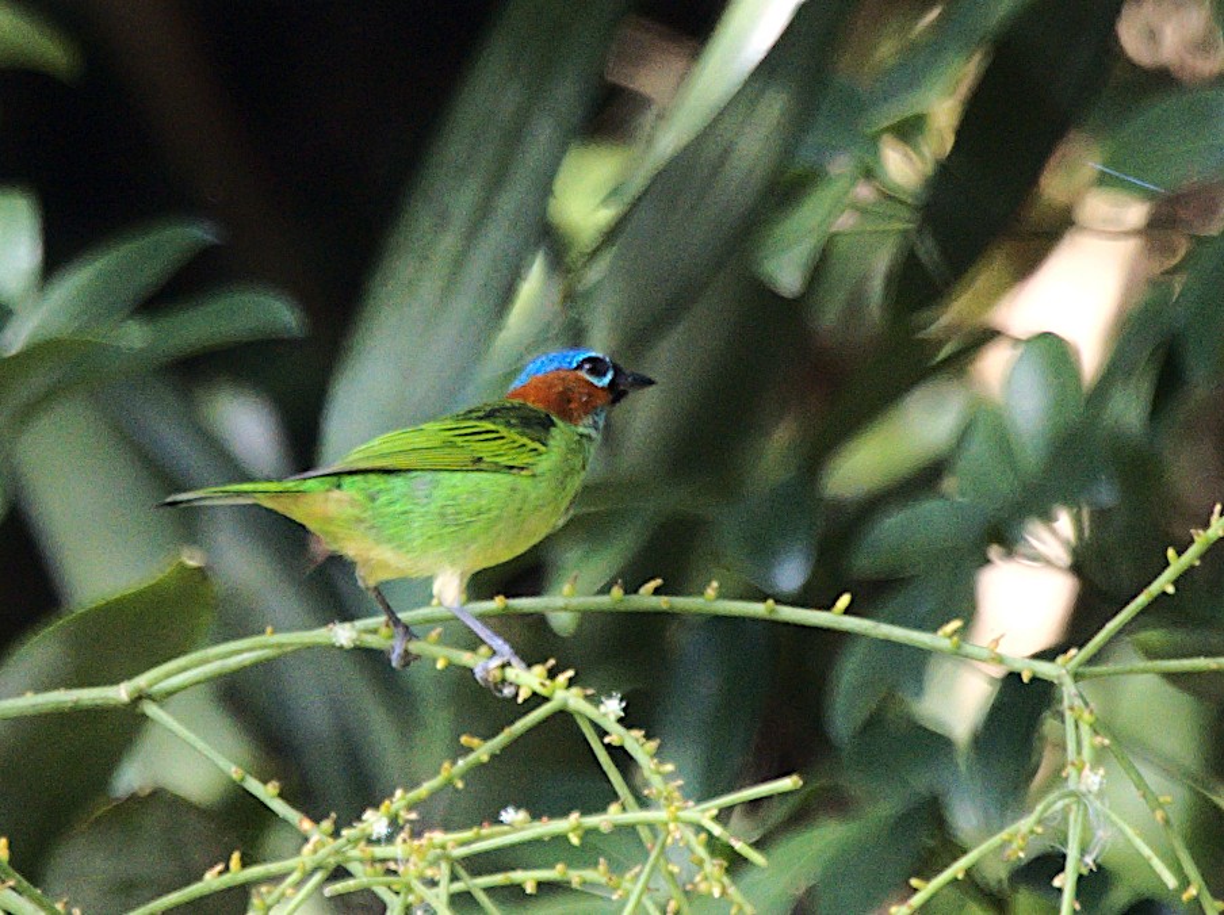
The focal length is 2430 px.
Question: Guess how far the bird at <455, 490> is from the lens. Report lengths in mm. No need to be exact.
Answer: 609 millimetres

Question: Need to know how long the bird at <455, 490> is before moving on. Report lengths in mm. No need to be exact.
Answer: 126 millimetres

